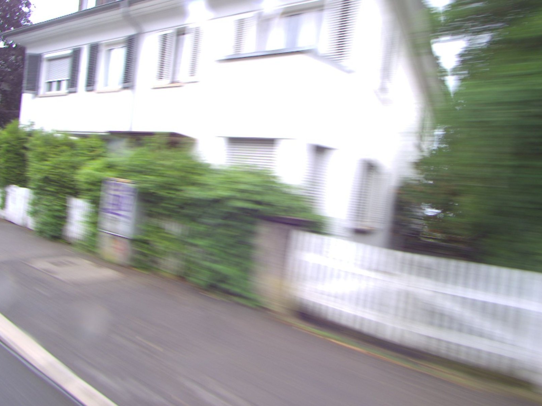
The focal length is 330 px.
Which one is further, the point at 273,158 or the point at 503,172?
the point at 273,158

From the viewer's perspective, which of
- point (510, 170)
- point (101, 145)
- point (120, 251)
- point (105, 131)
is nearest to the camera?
point (510, 170)

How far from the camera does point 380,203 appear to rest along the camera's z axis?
857 cm

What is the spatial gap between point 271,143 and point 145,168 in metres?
2.39

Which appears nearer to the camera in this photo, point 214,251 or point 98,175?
point 214,251

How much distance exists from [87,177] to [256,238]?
390 centimetres

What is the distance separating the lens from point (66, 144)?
28.3 ft

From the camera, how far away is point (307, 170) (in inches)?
259

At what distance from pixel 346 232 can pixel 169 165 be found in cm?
355

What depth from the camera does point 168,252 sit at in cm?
563

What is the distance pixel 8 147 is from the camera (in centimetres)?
972

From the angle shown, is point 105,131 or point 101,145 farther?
point 105,131

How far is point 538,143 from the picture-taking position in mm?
3664

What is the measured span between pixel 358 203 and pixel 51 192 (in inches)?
273

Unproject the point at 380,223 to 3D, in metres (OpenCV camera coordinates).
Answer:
(2.92, 0.52, 8.77)

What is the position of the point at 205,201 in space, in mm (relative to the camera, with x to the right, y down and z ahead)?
(-989, -23, 5110)

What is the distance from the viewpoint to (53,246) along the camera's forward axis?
7230 mm

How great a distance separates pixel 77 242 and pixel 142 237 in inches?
79.6

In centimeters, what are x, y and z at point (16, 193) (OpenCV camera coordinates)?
(-719, -26, 971)

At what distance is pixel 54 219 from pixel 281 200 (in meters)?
5.85

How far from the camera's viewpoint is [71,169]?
25.9 feet

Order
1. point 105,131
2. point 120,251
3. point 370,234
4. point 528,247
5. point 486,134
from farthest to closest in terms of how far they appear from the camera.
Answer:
point 105,131 > point 370,234 > point 120,251 > point 528,247 > point 486,134

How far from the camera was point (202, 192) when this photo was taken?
203 inches
